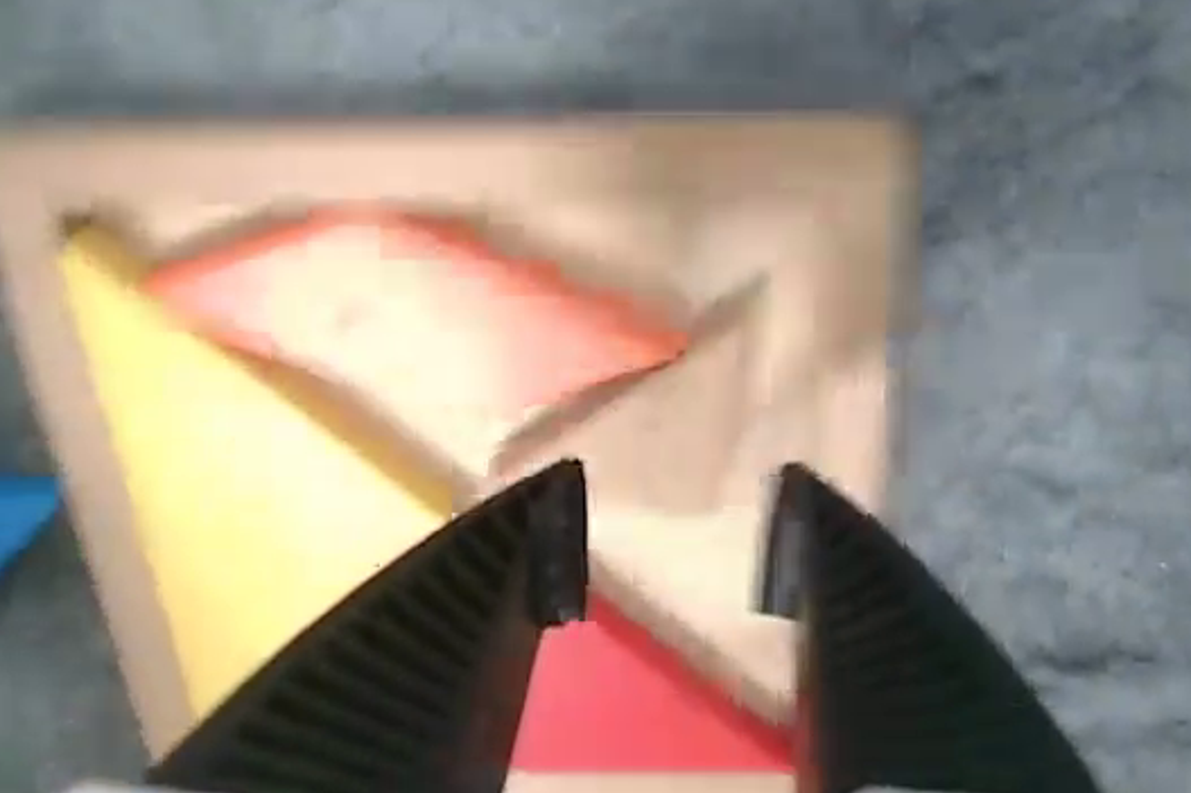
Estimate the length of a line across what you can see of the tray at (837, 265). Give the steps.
Actual size ≈ 12.4 cm
Opposite edges: (57, 463), (889, 463)
Apparent size = 889 − 57 = 832 px
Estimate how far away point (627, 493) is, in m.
0.16
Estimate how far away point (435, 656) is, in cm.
9.3
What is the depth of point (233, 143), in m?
0.13
